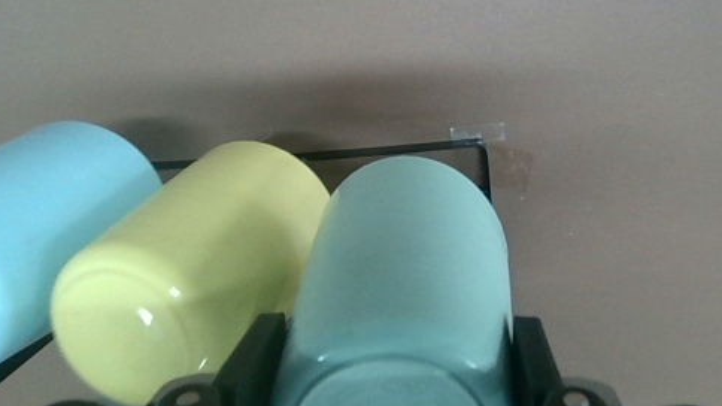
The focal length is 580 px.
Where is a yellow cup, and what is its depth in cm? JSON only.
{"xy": [184, 288], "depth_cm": 16.0}
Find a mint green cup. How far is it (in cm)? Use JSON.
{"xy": [393, 281], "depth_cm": 14.3}
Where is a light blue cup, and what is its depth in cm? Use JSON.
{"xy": [27, 221], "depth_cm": 18.5}
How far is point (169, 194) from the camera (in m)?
0.191
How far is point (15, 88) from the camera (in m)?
0.313
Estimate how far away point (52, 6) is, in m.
0.304
